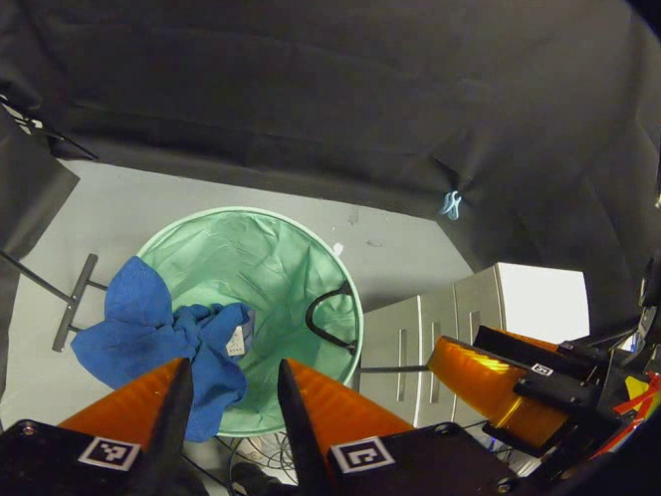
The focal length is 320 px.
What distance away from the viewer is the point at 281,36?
1.669ft

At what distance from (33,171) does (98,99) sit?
0.985 feet

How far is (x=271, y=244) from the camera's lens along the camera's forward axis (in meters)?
0.551

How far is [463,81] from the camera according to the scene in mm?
600

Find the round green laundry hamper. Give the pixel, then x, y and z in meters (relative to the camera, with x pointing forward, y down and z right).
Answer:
[268, 263], at (0.604, 0.034, -0.119)

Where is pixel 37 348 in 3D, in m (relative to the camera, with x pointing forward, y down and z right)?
(0.504, 0.315, -0.696)

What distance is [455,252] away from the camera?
4.250 feet

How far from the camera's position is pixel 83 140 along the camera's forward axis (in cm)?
65.4

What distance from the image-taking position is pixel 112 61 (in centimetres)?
45.3

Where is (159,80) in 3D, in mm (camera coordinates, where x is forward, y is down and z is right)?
(545, -433, -358)

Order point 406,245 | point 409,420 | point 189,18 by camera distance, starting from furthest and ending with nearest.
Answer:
point 406,245
point 409,420
point 189,18

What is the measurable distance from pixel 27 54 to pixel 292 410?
0.866m

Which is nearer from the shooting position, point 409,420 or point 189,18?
point 189,18

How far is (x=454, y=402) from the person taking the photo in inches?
20.10

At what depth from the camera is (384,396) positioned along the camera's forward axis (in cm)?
68.7

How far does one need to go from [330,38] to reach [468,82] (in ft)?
1.095

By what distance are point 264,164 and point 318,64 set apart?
40.5cm

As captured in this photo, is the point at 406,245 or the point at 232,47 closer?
the point at 232,47

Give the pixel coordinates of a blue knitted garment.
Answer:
[164, 338]
